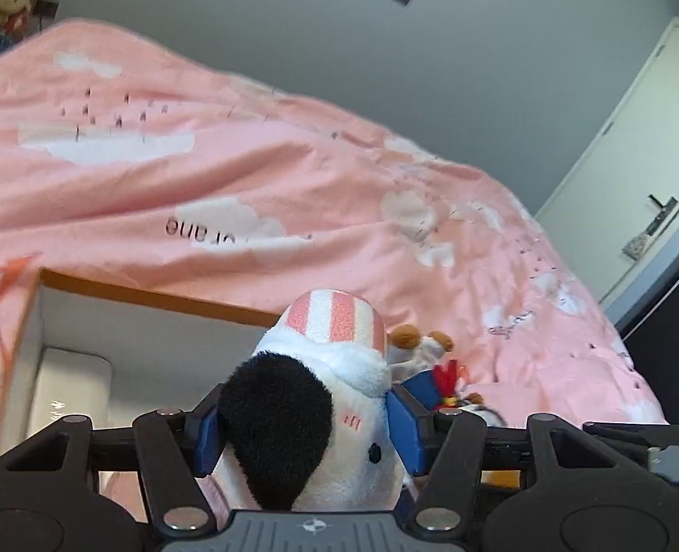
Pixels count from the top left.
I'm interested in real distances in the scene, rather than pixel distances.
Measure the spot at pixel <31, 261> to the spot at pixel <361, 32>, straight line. 73.8 inches
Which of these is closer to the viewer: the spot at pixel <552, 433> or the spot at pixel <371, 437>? The spot at pixel <552, 433>
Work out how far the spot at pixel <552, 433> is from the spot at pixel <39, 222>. 16.5 inches
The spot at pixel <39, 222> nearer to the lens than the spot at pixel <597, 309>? Yes
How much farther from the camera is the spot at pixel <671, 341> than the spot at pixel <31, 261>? 53.5 inches
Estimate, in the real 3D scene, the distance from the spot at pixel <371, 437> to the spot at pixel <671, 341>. 89.9 inches
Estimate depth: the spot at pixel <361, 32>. 69.1 inches
